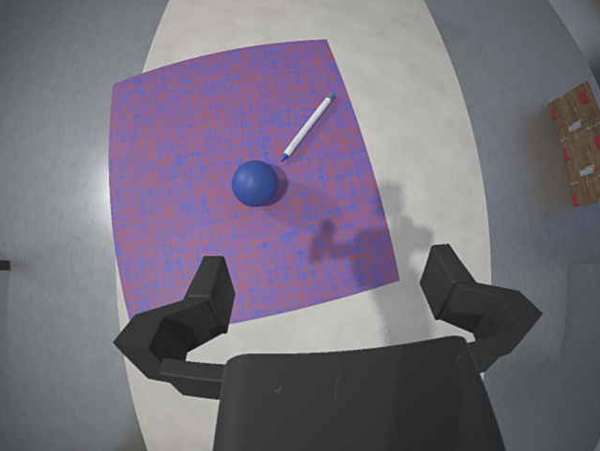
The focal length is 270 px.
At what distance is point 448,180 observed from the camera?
0.379 meters

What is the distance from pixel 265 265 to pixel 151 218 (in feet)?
0.553

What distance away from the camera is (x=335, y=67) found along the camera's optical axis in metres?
0.381

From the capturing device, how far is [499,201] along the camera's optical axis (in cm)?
107.7

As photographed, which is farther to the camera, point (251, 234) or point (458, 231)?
point (458, 231)

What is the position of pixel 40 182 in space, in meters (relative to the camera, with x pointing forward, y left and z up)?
(0.842, 1.257, 0.210)

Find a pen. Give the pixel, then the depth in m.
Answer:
(308, 126), 0.353 m

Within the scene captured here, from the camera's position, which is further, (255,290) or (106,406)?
(106,406)

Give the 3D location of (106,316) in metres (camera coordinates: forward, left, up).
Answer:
(0.826, 0.773, -0.364)

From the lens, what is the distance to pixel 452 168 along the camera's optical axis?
0.383 meters

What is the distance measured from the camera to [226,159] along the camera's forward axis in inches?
13.55

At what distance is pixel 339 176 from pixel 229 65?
250 mm

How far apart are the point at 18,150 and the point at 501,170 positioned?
2.625 metres

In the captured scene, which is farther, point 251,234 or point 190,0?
point 190,0

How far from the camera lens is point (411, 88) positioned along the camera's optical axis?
394mm

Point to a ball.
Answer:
[255, 183]

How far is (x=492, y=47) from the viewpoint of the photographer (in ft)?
4.122

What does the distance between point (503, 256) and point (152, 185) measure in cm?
142.3

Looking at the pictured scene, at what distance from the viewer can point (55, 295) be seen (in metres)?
0.800
